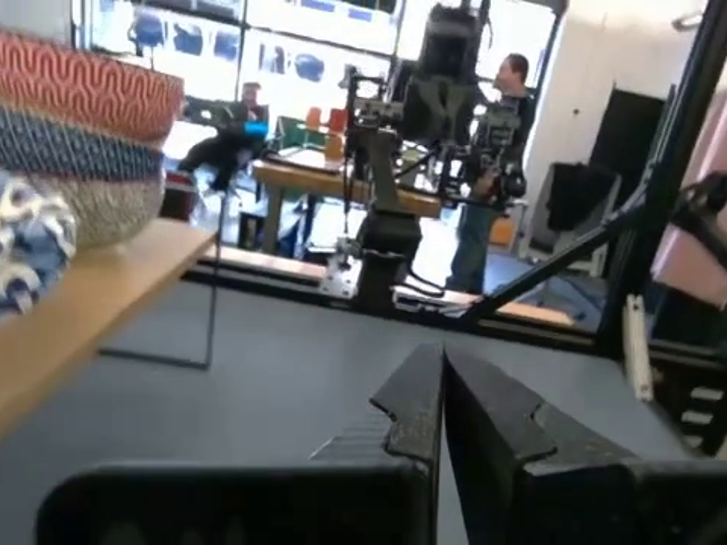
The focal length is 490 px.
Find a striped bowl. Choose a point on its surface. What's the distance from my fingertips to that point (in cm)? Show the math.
Where the fingertips would meet: at (440, 363), depth ≈ 11.0 cm
Striped bowl: at (96, 91), depth ≈ 27.1 cm
Forward = object depth - fingertip depth = 27.1 - 11.0 = 16.1 cm
Right of the fingertips ≈ -17.7 cm
Down from the fingertips ≈ -12.3 cm
Straight-line distance = sqrt(forward^2 + right^2 + down^2) = sqrt(16.1^2 + (-17.7)^2 + (-12.3)^2) = 26.9 cm
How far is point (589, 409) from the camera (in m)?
0.59
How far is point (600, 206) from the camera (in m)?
2.81
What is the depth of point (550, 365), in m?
0.69
